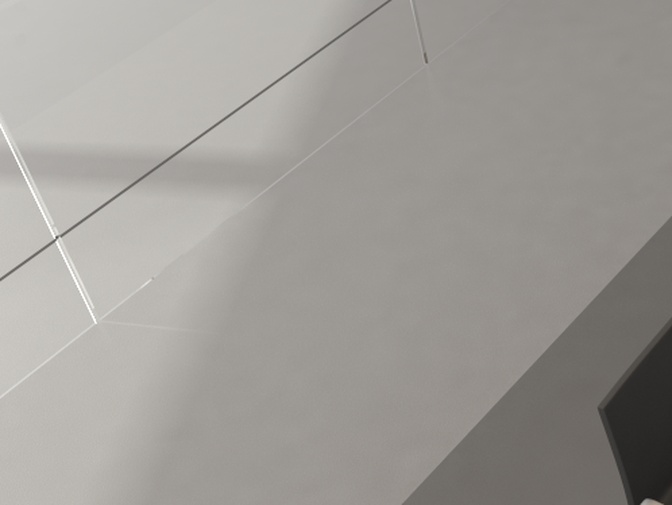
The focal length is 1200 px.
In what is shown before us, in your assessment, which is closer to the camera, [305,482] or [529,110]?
[305,482]

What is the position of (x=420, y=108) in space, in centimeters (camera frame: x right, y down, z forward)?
(36, -61, 503)

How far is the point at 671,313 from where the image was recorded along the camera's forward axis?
3758 mm

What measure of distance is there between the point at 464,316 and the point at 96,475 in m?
1.28

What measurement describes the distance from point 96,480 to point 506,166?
190 centimetres

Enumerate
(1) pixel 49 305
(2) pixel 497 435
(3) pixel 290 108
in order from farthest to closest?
(3) pixel 290 108
(1) pixel 49 305
(2) pixel 497 435

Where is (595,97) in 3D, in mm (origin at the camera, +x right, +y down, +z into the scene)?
(1056, -628, 4790)

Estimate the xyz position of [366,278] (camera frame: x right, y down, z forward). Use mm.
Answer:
(109, 93, 4260)

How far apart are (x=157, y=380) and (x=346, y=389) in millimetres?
682

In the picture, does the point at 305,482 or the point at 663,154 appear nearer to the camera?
the point at 305,482

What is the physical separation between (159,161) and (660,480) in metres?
2.34

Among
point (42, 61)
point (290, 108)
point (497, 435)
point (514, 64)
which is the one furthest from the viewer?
point (514, 64)

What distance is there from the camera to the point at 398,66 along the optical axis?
5164mm

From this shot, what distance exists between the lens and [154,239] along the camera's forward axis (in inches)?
177

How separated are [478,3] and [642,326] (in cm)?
219

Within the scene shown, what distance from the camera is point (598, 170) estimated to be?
4421mm

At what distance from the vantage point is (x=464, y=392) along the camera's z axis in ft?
12.2

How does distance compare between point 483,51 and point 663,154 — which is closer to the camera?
point 663,154

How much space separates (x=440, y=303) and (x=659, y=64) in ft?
5.23

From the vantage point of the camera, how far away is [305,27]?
470cm

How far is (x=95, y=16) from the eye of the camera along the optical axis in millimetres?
4007

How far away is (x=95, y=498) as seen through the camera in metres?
3.76

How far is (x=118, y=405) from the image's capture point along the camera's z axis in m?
4.06
